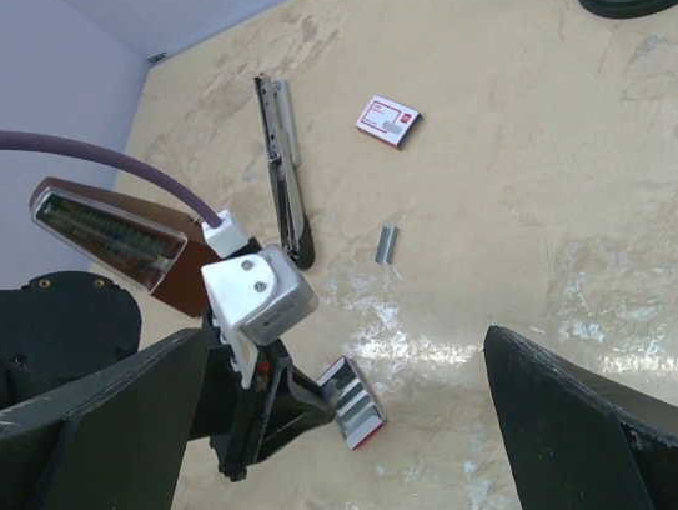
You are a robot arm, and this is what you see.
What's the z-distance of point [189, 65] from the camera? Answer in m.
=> 0.826
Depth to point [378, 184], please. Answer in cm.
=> 49.3
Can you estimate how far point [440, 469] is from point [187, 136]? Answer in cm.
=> 59.6
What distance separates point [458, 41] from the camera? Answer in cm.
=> 49.6
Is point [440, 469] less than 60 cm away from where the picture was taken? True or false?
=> True.
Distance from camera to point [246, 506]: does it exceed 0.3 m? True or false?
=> True.
